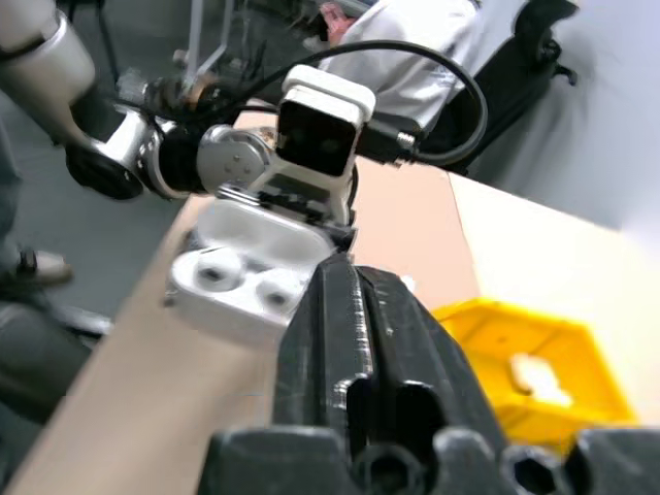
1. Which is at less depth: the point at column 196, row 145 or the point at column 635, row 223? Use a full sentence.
When the point at column 196, row 145 and the point at column 635, row 223 are compared by distance to the camera, the closer is the point at column 196, row 145.
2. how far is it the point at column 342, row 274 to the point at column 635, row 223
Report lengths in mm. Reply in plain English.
Straight-line distance, the point at column 342, row 274 to the point at column 635, row 223: 919 mm.
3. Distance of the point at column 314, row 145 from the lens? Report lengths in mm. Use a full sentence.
Measured from the camera, the point at column 314, row 145 is 207 mm away.
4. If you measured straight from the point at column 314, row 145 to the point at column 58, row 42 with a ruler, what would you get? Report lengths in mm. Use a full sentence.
A straight line from the point at column 314, row 145 to the point at column 58, row 42 would be 216 mm long.
